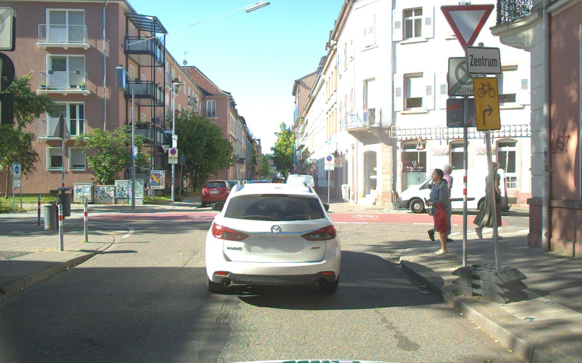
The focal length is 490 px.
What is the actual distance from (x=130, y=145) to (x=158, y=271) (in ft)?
75.5

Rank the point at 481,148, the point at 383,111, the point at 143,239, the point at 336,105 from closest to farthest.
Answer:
the point at 143,239 → the point at 481,148 → the point at 383,111 → the point at 336,105

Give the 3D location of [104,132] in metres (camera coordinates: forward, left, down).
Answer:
(31.09, 12.15, -2.80)

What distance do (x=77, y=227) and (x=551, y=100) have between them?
1271 centimetres

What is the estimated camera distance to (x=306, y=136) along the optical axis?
74962 mm

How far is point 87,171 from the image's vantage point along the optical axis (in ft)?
102

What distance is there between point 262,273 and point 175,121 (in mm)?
38255

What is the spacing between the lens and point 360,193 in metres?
29.3

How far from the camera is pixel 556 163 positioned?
8.93 metres

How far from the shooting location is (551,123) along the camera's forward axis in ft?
29.5

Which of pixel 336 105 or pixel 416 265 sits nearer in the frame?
pixel 416 265

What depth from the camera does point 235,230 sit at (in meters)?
5.87

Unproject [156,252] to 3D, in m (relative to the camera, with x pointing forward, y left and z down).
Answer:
(9.98, 2.83, 1.44)

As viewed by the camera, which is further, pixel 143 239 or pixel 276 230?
pixel 143 239

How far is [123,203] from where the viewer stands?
2754cm

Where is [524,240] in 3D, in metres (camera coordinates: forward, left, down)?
(10.44, -4.89, 1.27)

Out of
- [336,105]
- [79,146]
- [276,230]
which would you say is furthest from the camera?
[336,105]

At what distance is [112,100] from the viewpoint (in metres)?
31.1

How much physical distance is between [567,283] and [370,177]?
22.9 metres

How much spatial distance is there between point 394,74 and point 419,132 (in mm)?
3419

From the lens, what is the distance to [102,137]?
1077 inches

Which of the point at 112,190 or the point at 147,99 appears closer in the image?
the point at 112,190

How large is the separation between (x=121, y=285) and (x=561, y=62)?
27.0 feet
